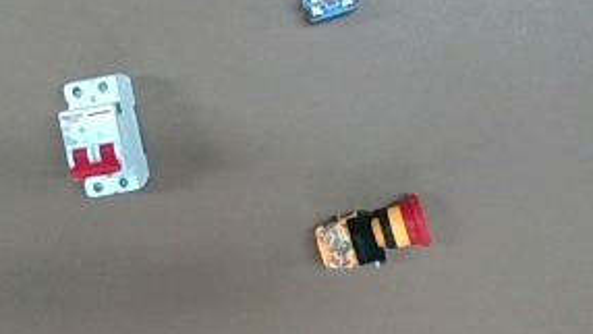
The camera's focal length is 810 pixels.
### If this picture were projected onto a screen, which side would the circuit breaker be on for the audience in front: right or left?
Left

### Which way would a fan aimed from the orange-banded switch at the circuit breaker push the air, left or right as seen by the camera?
Left

### Cropping away the lower part of the picture bit by bit, which of the circuit breaker or the orange-banded switch is the last to remain?
The circuit breaker

